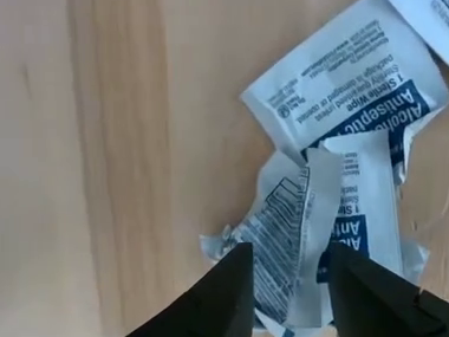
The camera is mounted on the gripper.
Calculate the gripper-frame translation, excluding approach, that aligns the gripper with the white packet at (360, 88). In centimeters, please. 2 centimeters to the right / 5 centimeters up
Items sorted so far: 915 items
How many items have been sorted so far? 915 items
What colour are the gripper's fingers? Black
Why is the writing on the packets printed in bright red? The writing isn't red; it is dark blue, with some pale lettering on dark blue bands.
Distance of the white packet at (360, 88) from the lens (centimeters)? Approximately 10 centimeters
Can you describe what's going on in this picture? Several crumpled white and blue antiseptic wipe packets lie in a pile on a light wooden surface. The dark fingers of a gripper reach in from the bottom edge, close to the packets.
